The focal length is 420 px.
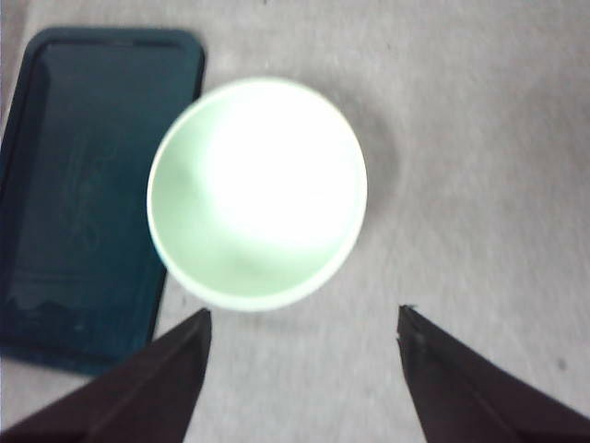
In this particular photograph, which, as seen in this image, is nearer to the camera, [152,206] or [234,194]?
[152,206]

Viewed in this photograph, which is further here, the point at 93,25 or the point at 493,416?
the point at 93,25

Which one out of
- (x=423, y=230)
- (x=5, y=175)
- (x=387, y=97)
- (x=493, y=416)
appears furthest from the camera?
(x=5, y=175)

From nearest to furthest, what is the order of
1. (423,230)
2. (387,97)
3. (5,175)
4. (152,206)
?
(152,206) < (423,230) < (387,97) < (5,175)

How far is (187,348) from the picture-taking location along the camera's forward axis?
0.334 ft

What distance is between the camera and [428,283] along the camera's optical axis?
27.6 cm

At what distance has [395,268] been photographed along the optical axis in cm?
28.1

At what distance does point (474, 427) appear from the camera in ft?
0.26

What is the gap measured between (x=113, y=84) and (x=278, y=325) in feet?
0.77

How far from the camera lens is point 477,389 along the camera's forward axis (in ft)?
0.26

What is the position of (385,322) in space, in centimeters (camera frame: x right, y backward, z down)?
(5.5, -27.6, 6.8)

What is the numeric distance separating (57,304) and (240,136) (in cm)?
18.6

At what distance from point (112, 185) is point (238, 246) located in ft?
0.36

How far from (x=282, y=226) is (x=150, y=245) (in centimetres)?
10.0

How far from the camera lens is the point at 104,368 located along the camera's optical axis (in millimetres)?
295

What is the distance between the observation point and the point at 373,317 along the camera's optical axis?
0.912ft

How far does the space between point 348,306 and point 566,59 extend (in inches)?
8.83

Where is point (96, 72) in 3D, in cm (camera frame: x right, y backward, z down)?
(-17.0, -34.5, -12.2)

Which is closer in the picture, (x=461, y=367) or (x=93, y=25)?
(x=461, y=367)

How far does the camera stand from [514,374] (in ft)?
0.84

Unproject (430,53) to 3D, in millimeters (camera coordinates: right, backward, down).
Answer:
(92, -302, -121)

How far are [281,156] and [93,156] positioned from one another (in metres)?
0.15

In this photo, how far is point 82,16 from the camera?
1.190 feet
